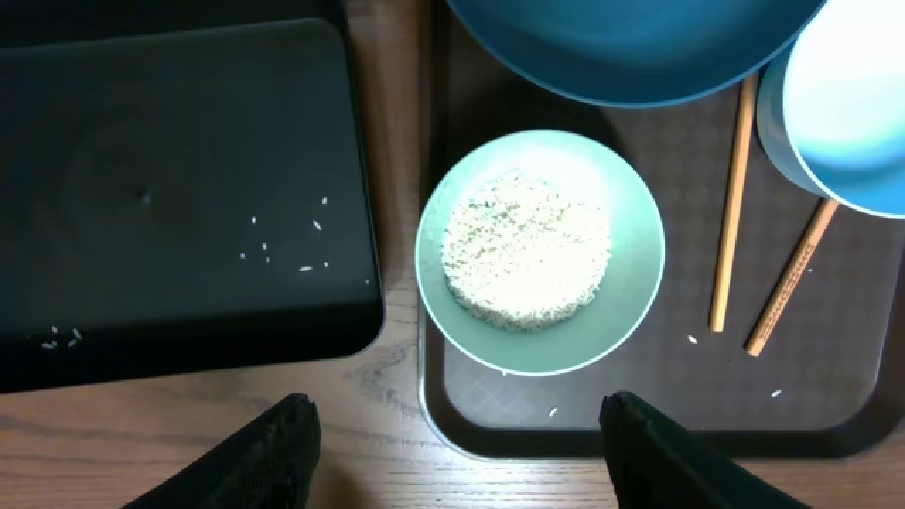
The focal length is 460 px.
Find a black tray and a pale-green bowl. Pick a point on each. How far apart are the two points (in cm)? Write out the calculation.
Black tray: at (830, 359), depth ≈ 28.1 cm
Pale-green bowl: at (557, 154), depth ≈ 23.4 cm
Difference across the image ≈ 21.4 cm
Depth difference = 28.1 - 23.4 = 4.7 cm
Straight-line distance = √(difference across the image² + depth difference²) = √(21.4² + 4.7²) = 21.9 cm
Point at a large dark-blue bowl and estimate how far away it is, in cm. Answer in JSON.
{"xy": [629, 54], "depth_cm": 24.5}
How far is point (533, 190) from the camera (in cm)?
25.1
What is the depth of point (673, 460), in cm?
6.5
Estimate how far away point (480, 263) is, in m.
0.251
